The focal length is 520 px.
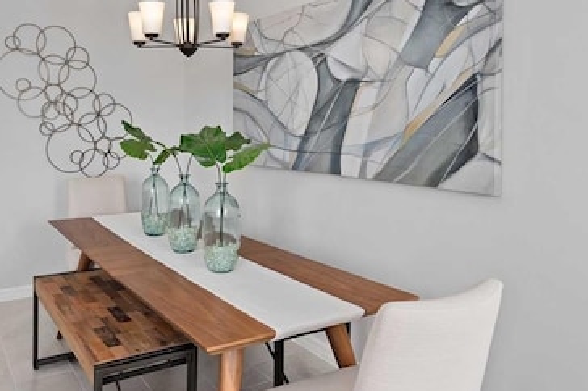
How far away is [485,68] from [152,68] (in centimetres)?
283

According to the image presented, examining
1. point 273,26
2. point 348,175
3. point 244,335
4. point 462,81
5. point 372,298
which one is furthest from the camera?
point 273,26

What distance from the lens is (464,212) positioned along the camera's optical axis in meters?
2.29

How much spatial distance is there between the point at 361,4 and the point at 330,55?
302 millimetres

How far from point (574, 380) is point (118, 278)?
5.41ft

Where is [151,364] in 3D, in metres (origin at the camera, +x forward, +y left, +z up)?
(1.74, 0.50, -0.59)

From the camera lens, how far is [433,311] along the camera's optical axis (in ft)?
3.72

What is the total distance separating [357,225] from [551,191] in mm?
973

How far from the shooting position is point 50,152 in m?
3.74

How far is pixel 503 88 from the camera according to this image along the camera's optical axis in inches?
83.6

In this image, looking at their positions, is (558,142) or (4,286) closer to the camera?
(558,142)

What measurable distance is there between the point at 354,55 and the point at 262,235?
1317 millimetres

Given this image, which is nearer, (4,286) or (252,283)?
(252,283)

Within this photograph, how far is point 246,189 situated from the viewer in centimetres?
362

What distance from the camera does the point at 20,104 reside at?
11.8 feet

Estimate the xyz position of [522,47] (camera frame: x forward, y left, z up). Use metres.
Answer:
(2.06, -0.80, 0.53)

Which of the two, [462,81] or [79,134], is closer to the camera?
[462,81]

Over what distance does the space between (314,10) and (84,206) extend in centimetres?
188

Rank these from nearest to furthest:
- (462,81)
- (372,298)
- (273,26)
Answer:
(372,298)
(462,81)
(273,26)

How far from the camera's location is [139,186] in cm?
426

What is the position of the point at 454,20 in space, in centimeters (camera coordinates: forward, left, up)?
(228, -63, 71)

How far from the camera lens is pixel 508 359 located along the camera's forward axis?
2153 mm

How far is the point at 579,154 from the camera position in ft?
6.30
